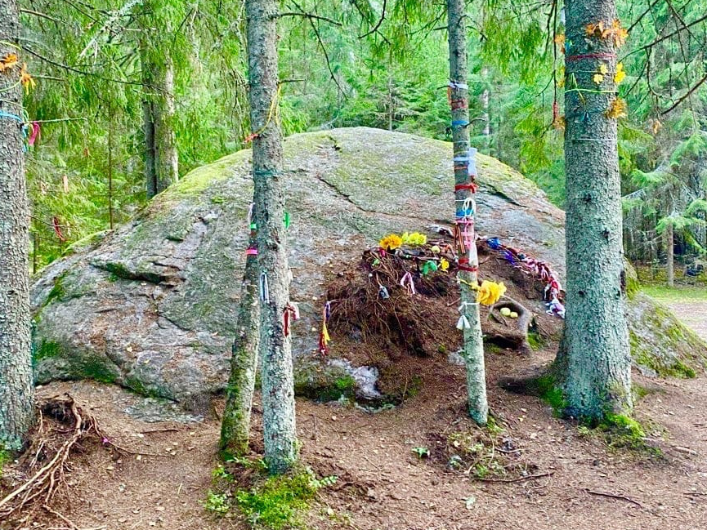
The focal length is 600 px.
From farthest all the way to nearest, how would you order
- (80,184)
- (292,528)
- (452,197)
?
(80,184) → (452,197) → (292,528)

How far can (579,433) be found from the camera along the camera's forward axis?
4.58 meters

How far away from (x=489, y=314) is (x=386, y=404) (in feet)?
5.00

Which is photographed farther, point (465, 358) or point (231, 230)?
point (231, 230)

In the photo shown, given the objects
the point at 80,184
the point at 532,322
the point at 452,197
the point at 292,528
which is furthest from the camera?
the point at 80,184

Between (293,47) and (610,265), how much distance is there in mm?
3845

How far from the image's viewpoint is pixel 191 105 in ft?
22.1

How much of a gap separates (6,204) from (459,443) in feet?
11.8

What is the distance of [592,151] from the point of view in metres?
4.73

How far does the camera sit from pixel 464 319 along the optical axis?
4.61 metres

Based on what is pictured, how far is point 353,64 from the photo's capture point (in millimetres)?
7283

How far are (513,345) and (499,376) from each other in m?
0.54

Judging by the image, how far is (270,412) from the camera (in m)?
3.84

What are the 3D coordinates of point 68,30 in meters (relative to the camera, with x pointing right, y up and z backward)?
(-2.59, 2.13, -5.54)

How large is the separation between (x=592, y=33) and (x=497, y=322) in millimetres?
2744

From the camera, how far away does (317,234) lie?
689cm

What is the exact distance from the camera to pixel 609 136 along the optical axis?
475 cm

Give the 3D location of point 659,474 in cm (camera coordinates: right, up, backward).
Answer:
(217, -149, -412)

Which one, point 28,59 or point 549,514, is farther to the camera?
point 28,59

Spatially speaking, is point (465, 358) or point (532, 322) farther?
point (532, 322)

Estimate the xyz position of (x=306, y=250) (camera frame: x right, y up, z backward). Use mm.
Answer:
(-515, 162, -6677)

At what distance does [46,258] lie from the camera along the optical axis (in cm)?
1163

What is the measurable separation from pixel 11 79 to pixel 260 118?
175 cm
